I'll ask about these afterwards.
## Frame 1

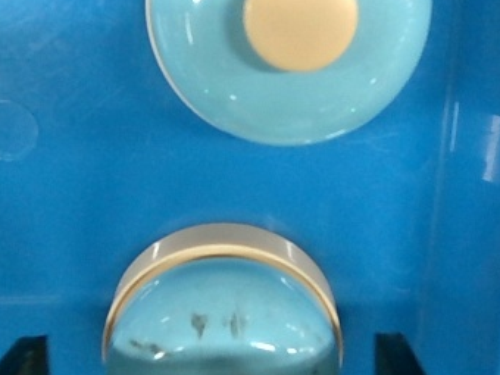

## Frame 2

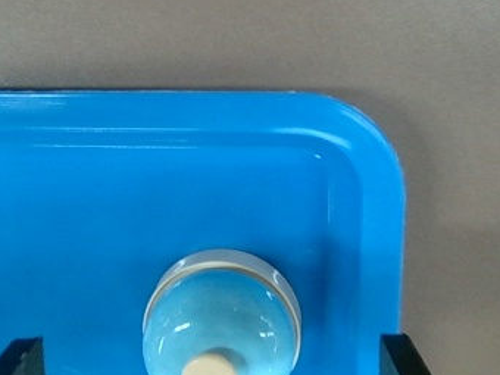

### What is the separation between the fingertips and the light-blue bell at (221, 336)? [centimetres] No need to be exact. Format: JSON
{"estimate_cm": 4}

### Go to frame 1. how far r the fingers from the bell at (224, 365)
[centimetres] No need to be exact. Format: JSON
{"estimate_cm": 4}

